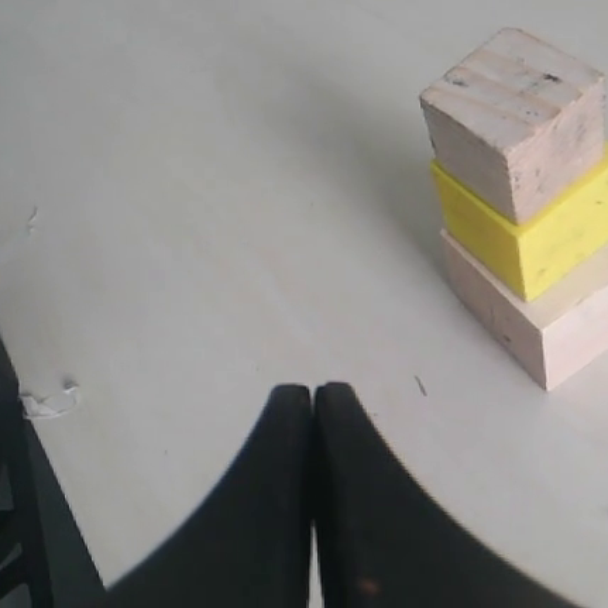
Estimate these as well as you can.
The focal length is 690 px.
**Is the claim 'the pale block at <555, 333> is not on the left side of the photo' correct?
A) no B) yes**
B

**If the pale block at <555, 333> must leave the photo by the nearest side, which way does it travel, left or right?
A) right B) left**
A

**To set a sponge in the opposite half of the image from the small wood cube at <514, 117>, should the robot put it in the left or right half?
A) left B) right**
A

